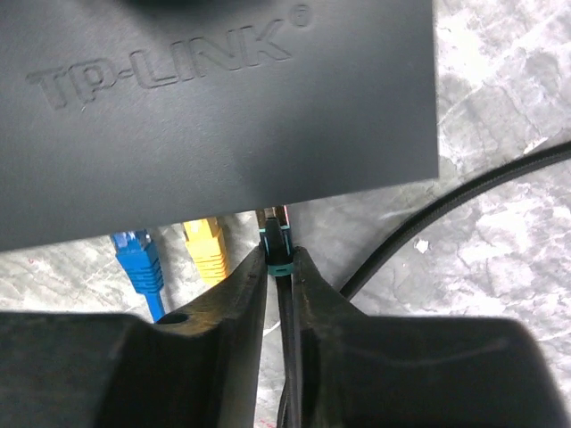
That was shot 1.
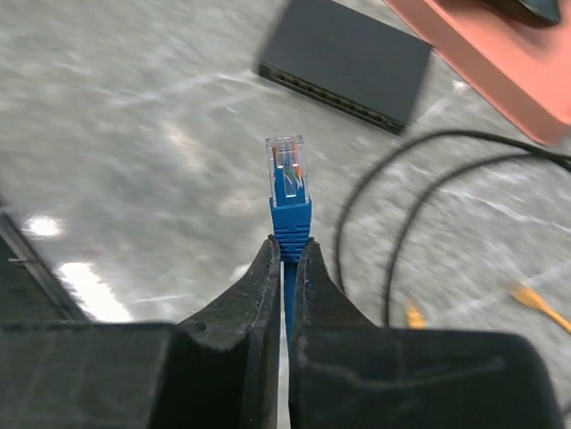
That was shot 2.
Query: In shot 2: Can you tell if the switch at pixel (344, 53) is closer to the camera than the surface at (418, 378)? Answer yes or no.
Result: No
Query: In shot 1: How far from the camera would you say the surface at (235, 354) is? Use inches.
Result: 2.7in
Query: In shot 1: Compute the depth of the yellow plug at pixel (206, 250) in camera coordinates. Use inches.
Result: 5.4in
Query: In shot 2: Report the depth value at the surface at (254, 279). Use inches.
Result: 4.2in
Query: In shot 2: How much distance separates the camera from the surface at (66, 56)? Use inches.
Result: 15.6in
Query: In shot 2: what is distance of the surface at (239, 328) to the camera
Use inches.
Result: 3.0in
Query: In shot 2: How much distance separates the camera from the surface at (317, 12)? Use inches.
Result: 16.0in
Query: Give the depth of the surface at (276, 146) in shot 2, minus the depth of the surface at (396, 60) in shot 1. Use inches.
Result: 1.1in
